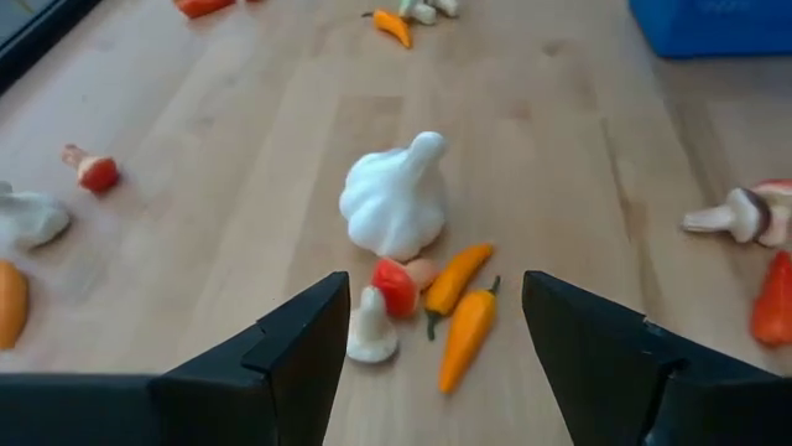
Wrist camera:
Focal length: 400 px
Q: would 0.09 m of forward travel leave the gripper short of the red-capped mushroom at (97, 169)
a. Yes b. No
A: a
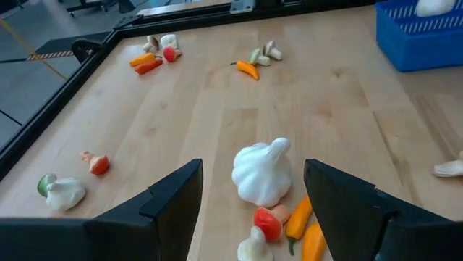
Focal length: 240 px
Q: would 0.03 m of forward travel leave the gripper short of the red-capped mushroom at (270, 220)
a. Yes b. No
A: a
